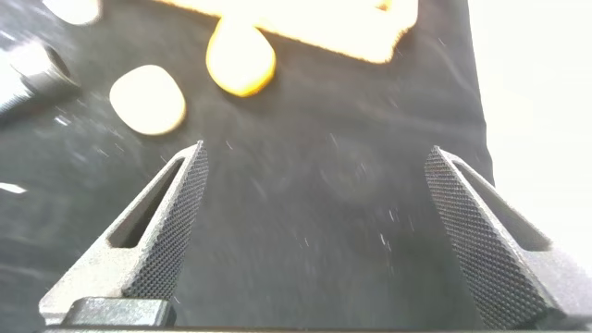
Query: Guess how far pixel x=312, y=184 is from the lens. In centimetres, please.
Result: About 32.1 centimetres.
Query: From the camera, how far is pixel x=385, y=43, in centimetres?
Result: About 37.8 centimetres.
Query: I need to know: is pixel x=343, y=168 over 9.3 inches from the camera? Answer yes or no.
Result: Yes.
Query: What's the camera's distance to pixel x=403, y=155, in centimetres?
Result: About 35.5 centimetres.
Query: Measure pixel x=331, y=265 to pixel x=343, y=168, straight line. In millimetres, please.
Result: About 104 millimetres.
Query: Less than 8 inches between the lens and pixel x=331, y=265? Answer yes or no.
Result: No.
